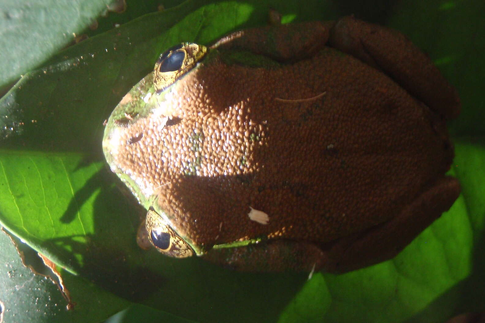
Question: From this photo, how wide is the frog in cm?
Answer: Roughly 4.0 cm.

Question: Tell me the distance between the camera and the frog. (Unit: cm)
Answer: Roughly 9.2 cm.

